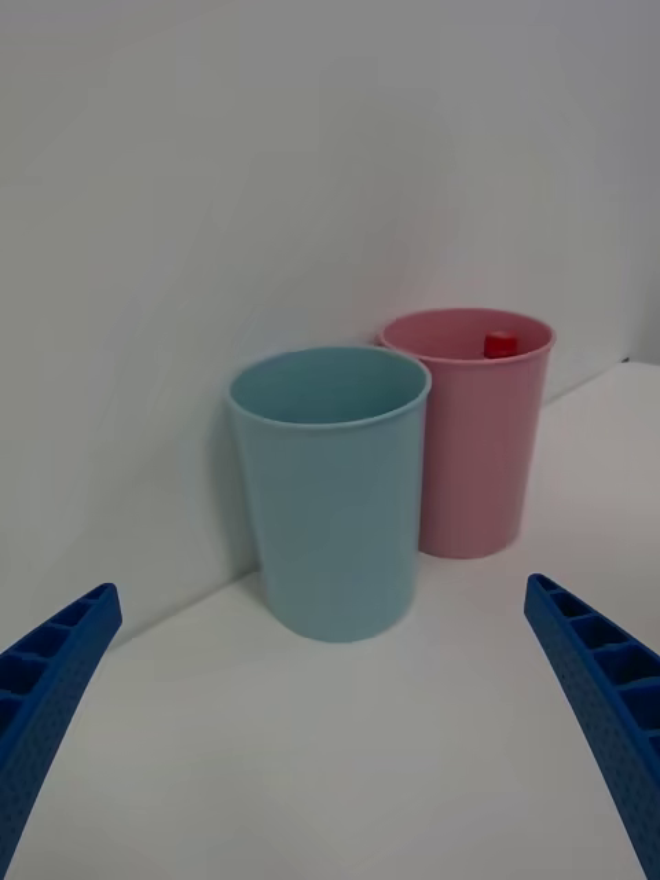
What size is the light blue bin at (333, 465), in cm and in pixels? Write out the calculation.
Real size ≈ 26.5 cm
Edges: (330, 348), (330, 641)
Apparent size = 641 − 348 = 293 px
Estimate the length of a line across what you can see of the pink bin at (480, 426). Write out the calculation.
Real size ≈ 25.8 cm
Edges: (461, 308), (507, 543)
Apparent size = √((507 − 461)² + (543 − 308)²) = 239 px
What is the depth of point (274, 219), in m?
0.45
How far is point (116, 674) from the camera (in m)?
0.46
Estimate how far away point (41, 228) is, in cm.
34.9
